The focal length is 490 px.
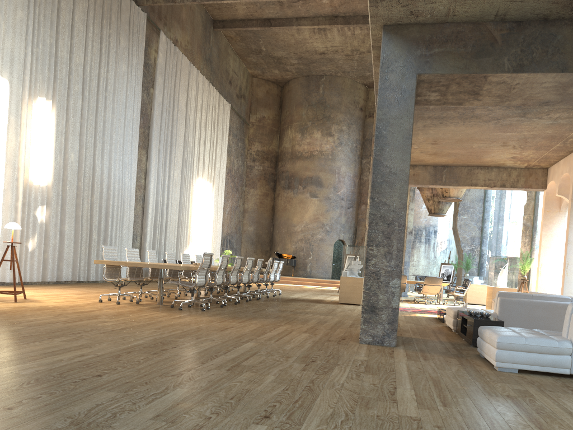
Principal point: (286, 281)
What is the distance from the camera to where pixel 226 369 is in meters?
4.02

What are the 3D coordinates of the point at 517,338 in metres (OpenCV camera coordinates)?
(2.24, 0.55, 4.76)

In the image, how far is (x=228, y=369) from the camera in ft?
13.2

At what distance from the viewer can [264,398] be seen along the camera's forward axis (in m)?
3.23

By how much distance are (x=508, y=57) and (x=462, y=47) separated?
53 cm

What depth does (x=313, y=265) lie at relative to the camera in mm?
27462

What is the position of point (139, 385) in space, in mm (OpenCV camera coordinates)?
(-999, 707, 3344)

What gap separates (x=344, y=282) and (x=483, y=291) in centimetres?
692

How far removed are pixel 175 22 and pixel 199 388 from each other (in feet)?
60.7

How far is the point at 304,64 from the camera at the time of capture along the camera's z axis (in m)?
25.9

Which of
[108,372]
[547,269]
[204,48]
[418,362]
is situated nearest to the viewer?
[108,372]

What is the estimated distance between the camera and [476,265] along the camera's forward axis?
752 inches

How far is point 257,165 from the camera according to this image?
93.7 ft

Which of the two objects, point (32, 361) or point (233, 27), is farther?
point (233, 27)

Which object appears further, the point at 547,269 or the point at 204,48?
the point at 204,48

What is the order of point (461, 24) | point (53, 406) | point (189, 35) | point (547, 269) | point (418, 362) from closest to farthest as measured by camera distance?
point (53, 406) < point (418, 362) < point (461, 24) < point (547, 269) < point (189, 35)

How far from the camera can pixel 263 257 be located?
29.3 m

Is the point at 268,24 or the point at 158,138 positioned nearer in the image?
the point at 158,138

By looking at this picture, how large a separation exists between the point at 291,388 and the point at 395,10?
450cm

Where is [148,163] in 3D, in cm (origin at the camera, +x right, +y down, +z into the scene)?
(-476, -409, 1699)

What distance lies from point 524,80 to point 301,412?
16.5 feet

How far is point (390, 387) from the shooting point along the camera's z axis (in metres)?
3.80

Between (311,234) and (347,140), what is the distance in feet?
18.6
